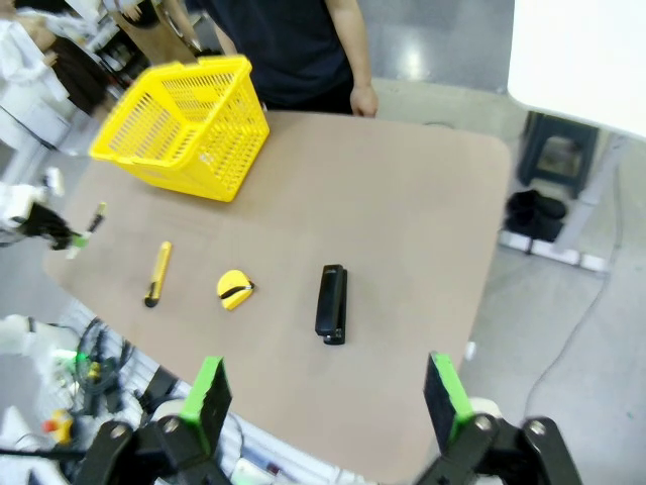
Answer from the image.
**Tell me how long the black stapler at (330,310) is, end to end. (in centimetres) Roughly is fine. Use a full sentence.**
The real-world length of the black stapler at (330,310) comes to approximately 12 centimetres.

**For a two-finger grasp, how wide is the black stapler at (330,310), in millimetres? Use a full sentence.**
The true width of the black stapler at (330,310) is 40 millimetres.

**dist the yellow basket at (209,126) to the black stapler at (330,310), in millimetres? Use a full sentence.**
The real-world distance between the yellow basket at (209,126) and the black stapler at (330,310) is approximately 351 millimetres.

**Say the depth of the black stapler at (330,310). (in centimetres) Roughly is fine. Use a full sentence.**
Measured from the camera, the black stapler at (330,310) is 52 centimetres away.

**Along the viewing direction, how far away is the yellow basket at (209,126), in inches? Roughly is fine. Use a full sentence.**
From where the picture was taken, the yellow basket at (209,126) is about 22 inches away.

